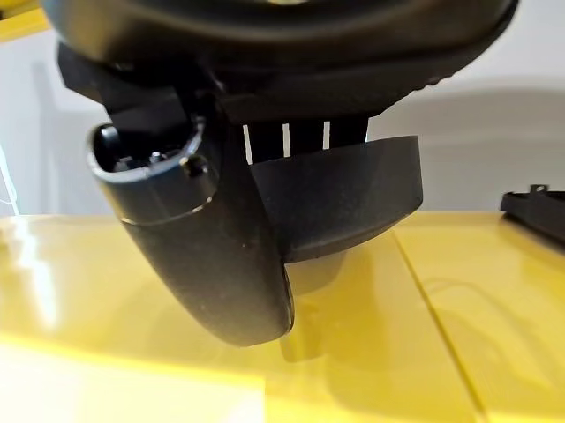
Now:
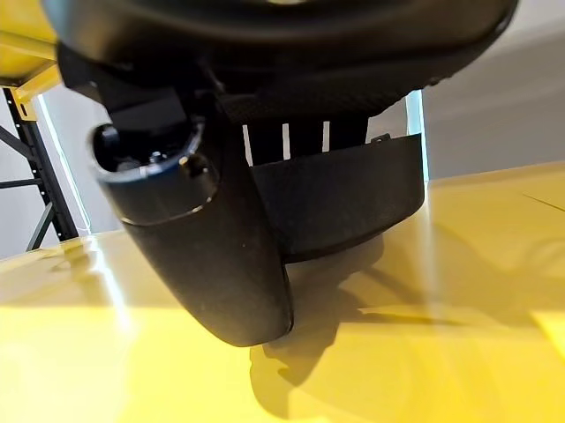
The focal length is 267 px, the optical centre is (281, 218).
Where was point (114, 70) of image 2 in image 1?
on the gripper
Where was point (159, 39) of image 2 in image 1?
on the gripper
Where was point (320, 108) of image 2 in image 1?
on the gripper
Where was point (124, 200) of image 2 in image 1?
on the gripper
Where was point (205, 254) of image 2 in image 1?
on the gripper
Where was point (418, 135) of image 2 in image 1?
on the gripper
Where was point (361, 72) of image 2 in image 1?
on the gripper
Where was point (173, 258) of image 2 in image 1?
on the gripper
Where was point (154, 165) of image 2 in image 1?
on the gripper
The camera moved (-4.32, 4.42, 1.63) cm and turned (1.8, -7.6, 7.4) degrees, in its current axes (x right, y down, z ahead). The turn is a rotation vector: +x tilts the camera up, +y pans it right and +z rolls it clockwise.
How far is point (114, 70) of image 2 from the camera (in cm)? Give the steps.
Match in image 1: it moves with the camera, so can't triangulate
Depth by eye ≈ 5.2 cm
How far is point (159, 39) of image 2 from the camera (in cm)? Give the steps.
Match in image 1: it moves with the camera, so can't triangulate
Depth by eye ≈ 4.7 cm
